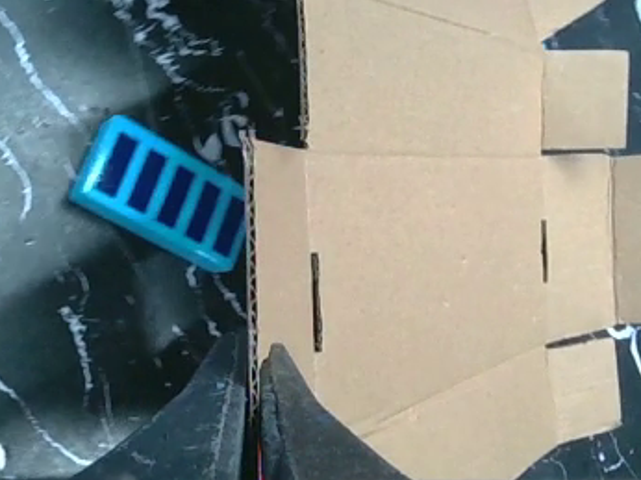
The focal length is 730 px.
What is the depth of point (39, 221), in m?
0.228
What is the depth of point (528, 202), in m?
0.326
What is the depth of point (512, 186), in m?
0.313
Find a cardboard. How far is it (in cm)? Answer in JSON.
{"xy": [454, 230], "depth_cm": 27.5}
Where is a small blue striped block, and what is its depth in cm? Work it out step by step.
Location: (138, 180)
Opposite edges: (146, 237), (190, 154)
Span in the image = √((190 − 146)² + (237 − 154)²) = 94 px
True span ≈ 3.2 cm
Depth = focal length × true span ÷ span in the image = 730 × 3.2 ÷ 94 = 24.9 cm
